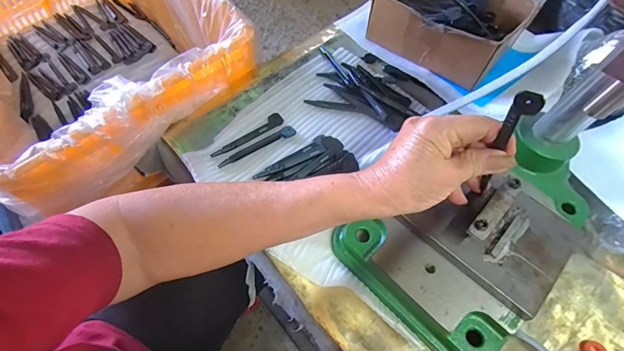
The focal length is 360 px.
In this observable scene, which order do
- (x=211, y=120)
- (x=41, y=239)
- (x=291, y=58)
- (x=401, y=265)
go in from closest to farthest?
(x=41, y=239) → (x=401, y=265) → (x=211, y=120) → (x=291, y=58)

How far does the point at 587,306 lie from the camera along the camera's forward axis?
0.36m

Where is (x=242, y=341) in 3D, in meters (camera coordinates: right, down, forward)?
(-0.157, 0.369, 0.794)

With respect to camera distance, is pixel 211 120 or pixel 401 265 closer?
pixel 401 265

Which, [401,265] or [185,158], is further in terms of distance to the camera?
[185,158]

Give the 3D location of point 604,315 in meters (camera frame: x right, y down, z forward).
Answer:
(0.259, 0.125, 0.357)

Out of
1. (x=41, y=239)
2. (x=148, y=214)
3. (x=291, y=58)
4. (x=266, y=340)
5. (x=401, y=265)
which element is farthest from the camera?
(x=266, y=340)

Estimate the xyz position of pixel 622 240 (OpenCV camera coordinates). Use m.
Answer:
(0.279, 0.058, 0.364)

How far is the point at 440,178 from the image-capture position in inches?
10.79

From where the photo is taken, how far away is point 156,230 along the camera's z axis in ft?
0.84

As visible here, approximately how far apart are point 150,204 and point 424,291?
233 mm

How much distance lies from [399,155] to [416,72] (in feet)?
0.74

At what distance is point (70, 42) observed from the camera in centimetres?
61.2

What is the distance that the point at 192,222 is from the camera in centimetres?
26.2

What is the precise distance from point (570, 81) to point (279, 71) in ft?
0.98

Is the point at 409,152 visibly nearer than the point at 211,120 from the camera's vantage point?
Yes

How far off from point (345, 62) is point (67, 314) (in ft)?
1.33

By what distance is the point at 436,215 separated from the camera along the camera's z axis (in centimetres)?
33.6

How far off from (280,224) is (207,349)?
0.869ft

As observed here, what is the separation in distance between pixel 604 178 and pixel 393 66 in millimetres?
246

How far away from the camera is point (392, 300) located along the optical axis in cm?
33.5

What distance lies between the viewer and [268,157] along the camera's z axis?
40.1 centimetres

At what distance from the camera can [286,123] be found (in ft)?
1.41
